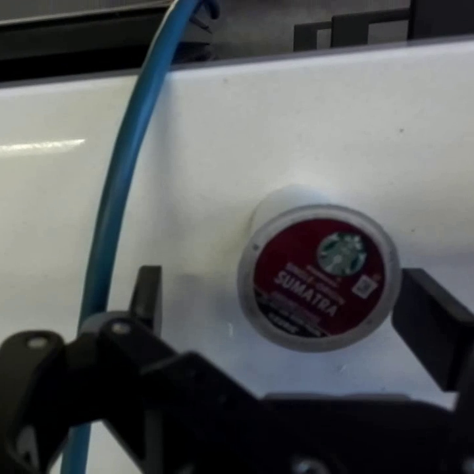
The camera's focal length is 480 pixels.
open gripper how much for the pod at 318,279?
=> My estimate is 1.9 in.
